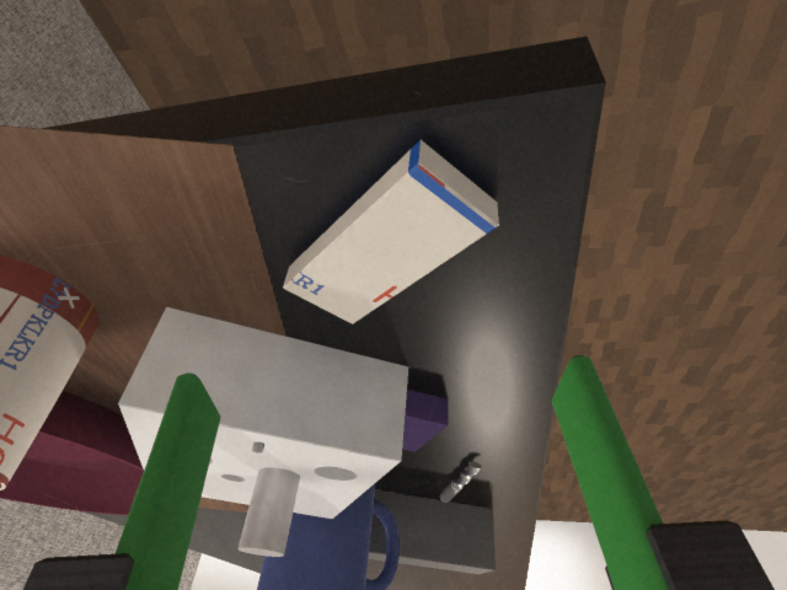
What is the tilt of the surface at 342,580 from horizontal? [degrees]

~90°

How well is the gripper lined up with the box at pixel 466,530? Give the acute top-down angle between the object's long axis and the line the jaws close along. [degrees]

~15°

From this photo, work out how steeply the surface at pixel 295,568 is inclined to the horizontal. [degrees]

~90°

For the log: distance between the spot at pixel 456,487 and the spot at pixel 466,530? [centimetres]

~7 centimeters

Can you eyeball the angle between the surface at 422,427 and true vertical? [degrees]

~90°

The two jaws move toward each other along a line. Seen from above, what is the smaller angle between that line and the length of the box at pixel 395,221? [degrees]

~50°

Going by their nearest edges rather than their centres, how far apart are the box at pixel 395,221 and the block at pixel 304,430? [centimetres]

~4 centimeters

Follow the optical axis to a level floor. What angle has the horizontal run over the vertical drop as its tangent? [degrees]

~52°

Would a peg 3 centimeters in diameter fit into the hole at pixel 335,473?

No

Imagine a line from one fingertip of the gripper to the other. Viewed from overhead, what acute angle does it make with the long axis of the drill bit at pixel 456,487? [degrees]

~81°

